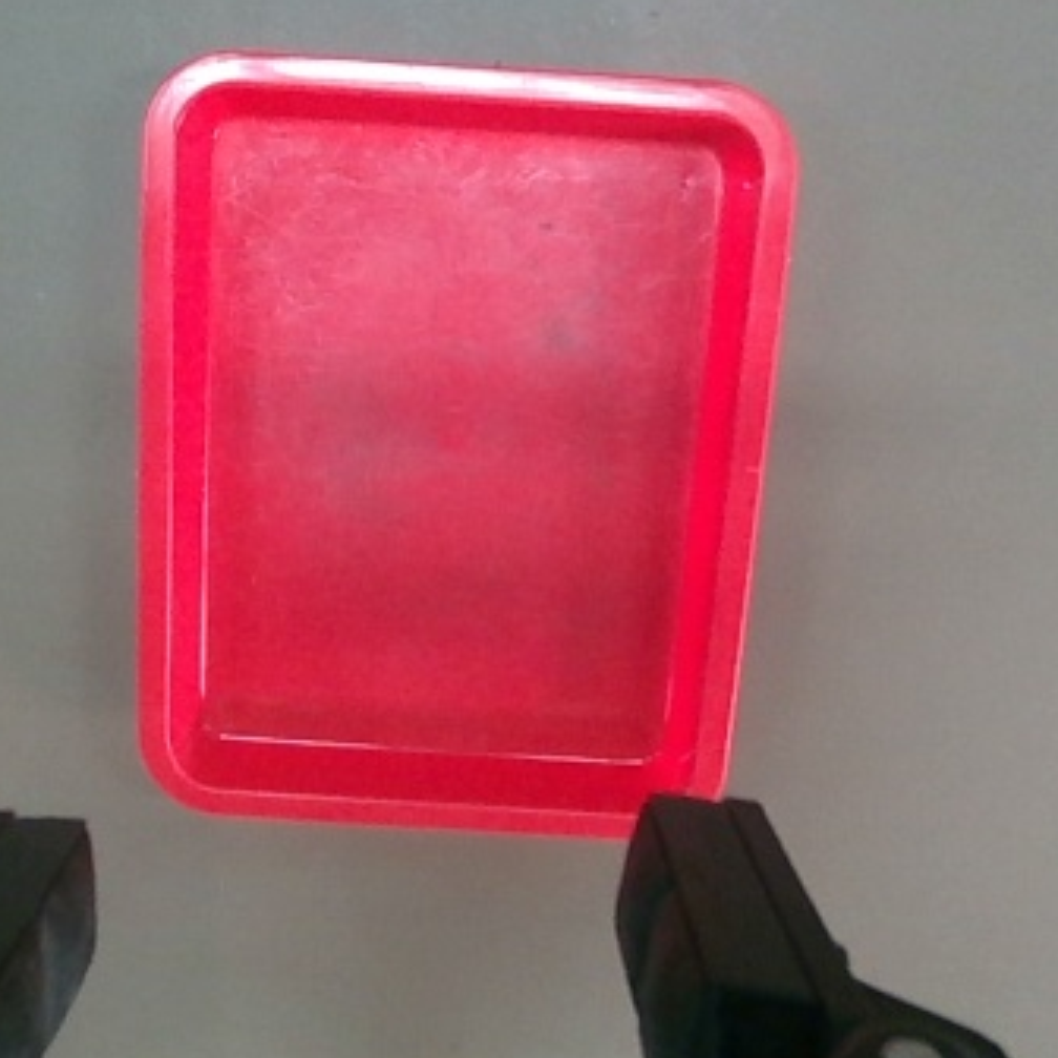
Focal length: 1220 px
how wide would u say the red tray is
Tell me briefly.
Maybe 26.2 centimeters.

